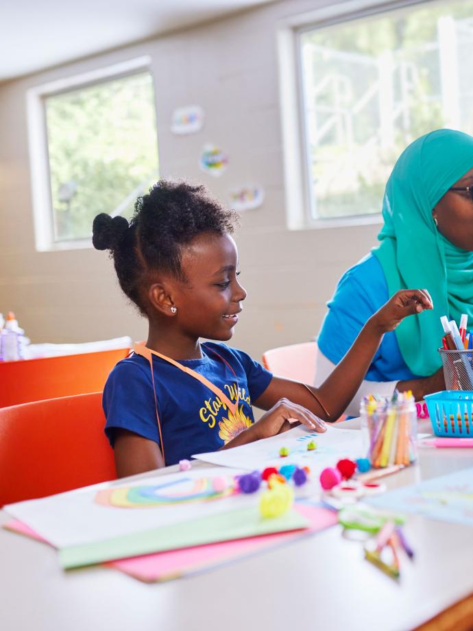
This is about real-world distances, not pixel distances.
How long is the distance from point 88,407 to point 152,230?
1.08 feet

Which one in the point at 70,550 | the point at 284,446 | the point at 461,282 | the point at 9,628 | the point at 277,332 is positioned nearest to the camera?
the point at 9,628

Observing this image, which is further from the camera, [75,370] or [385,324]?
[75,370]

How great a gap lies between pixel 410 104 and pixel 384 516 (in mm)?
3092

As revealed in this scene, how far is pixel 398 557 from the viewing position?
0.65 metres

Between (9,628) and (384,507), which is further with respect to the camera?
(384,507)

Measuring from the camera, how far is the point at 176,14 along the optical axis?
13.0 ft

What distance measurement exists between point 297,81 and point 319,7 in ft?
1.19

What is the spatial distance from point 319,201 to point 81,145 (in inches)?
71.5

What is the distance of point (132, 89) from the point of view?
15.2 ft

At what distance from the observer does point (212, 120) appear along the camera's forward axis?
4098 mm

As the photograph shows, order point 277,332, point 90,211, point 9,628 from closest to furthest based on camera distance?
point 9,628 < point 277,332 < point 90,211

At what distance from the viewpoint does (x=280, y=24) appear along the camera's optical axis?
3.81 meters

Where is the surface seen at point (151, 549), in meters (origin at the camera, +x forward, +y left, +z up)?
(0.69, 0.07, -0.20)

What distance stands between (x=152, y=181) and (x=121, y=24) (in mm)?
854

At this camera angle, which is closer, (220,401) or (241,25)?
(220,401)

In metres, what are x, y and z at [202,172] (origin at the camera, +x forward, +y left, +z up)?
(4.14, 0.18, 0.74)

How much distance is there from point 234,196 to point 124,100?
1.13m

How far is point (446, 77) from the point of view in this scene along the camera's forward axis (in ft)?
11.3

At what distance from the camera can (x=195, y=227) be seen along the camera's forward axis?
1414mm

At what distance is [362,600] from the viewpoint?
57 centimetres

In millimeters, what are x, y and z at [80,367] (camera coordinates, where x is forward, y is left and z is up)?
(2475, 482, -162)

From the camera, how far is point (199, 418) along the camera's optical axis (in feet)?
4.34
